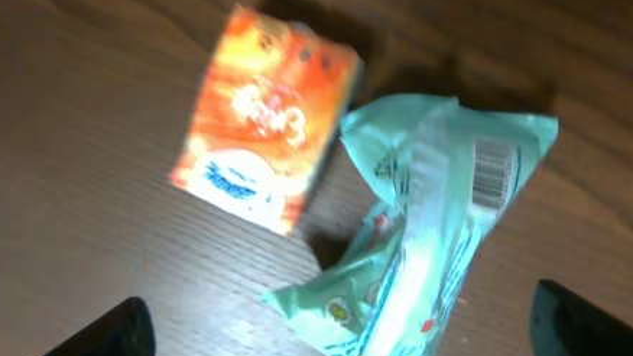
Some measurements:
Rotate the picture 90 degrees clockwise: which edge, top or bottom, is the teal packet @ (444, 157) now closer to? bottom
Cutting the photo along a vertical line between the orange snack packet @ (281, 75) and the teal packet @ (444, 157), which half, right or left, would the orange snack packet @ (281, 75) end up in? left
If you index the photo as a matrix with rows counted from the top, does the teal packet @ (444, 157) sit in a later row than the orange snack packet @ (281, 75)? yes
